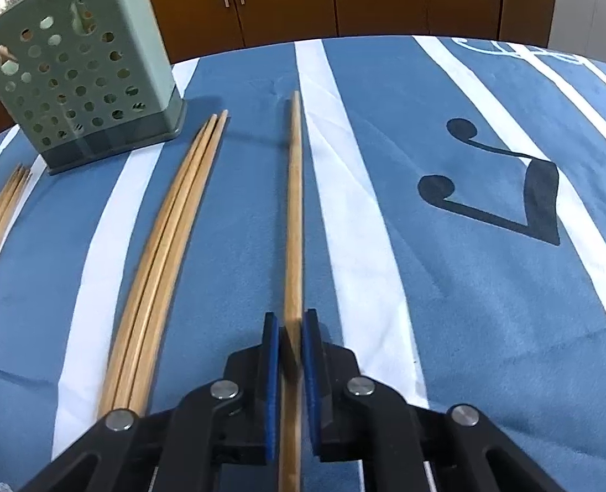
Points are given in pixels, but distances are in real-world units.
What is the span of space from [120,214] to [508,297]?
211 mm

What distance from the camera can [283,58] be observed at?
0.289 metres

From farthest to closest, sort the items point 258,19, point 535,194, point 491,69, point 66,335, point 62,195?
1. point 258,19
2. point 491,69
3. point 62,195
4. point 535,194
5. point 66,335

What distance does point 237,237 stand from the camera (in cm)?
16.3

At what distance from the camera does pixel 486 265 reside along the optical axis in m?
0.139

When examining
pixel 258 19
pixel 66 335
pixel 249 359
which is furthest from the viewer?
pixel 258 19

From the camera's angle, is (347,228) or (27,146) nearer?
(347,228)

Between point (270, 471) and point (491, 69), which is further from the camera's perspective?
point (491, 69)

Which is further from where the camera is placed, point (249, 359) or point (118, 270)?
point (118, 270)

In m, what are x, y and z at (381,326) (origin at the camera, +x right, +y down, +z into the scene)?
(0.031, 0.032, 0.129)

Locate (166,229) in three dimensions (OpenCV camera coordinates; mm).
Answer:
(-69, -8, 163)

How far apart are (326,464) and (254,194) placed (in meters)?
0.135

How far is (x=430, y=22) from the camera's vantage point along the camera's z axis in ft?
3.788

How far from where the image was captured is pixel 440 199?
16.5cm

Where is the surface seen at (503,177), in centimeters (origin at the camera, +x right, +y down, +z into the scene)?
(11.7, -3.9, 17.1)

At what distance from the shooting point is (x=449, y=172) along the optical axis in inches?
6.95

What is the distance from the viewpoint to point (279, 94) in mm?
245

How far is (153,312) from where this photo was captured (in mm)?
136

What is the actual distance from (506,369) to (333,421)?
85mm

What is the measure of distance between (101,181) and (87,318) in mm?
110

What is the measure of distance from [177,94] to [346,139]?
0.456 feet

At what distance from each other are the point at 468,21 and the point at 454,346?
160.9 cm

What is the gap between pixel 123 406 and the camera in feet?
0.364
